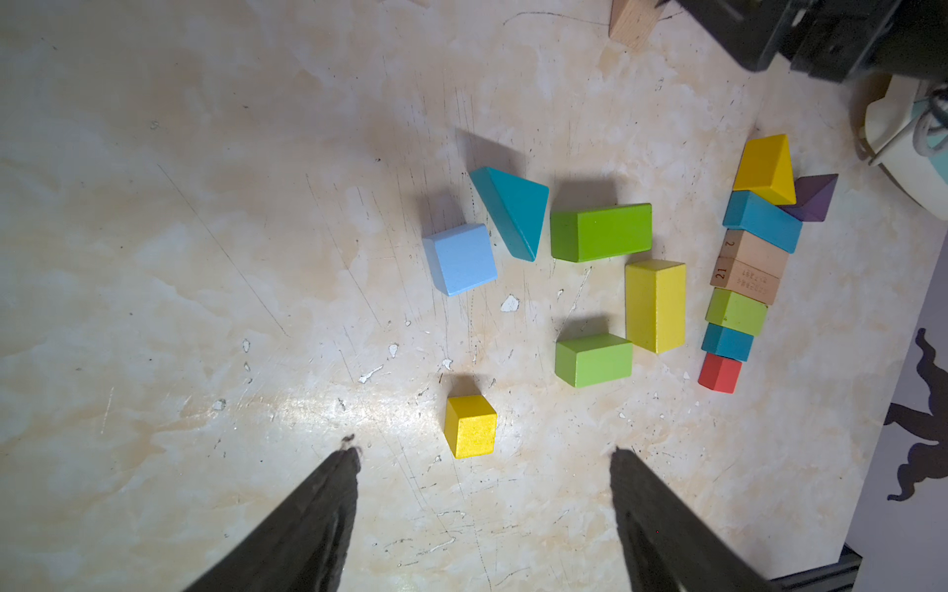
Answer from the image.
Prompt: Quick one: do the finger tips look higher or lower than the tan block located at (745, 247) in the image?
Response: Lower

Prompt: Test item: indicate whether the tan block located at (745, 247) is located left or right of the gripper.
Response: Right

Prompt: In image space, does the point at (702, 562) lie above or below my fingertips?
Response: Below

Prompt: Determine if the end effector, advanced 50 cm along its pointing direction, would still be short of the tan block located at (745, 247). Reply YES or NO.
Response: NO

